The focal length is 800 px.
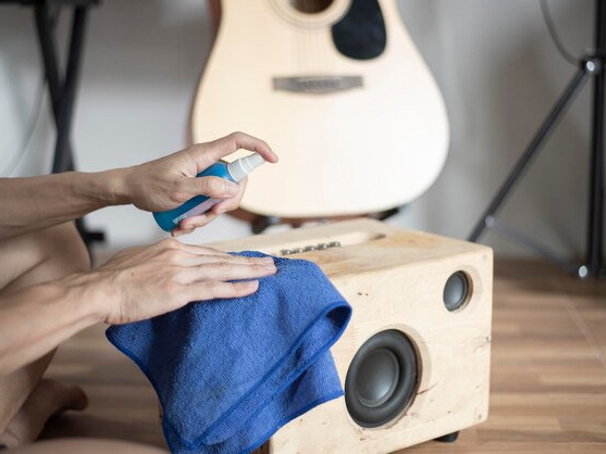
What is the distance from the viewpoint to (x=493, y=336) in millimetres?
1555

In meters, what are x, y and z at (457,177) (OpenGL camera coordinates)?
(0.41, 0.13, -2.14)

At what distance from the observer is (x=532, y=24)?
2.03 m

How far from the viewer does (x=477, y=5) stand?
6.68 ft

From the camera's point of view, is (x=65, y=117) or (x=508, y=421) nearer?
(x=508, y=421)

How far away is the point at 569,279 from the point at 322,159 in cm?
76

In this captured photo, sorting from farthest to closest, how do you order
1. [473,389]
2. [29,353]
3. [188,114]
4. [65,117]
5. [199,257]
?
[65,117]
[188,114]
[473,389]
[199,257]
[29,353]

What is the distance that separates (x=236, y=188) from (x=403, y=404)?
1.21ft

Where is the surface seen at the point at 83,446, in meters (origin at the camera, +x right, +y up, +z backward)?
(-0.17, -0.17, -0.63)

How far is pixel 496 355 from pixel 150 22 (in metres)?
1.23

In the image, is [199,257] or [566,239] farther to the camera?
[566,239]

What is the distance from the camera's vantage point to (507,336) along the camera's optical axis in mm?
1559

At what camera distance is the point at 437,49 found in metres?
2.07

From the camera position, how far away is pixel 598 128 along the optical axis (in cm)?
183

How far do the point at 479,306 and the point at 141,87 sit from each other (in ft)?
4.35

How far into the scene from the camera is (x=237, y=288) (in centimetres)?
82

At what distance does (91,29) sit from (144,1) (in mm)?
157

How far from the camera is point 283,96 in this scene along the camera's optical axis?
60.9 inches

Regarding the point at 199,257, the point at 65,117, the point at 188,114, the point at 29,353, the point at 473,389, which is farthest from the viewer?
the point at 65,117

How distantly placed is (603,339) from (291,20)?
2.87 ft

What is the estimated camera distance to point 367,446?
1020 mm

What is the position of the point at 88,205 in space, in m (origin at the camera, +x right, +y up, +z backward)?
(-0.27, 0.03, -1.01)

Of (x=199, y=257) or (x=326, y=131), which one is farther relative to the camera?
(x=326, y=131)
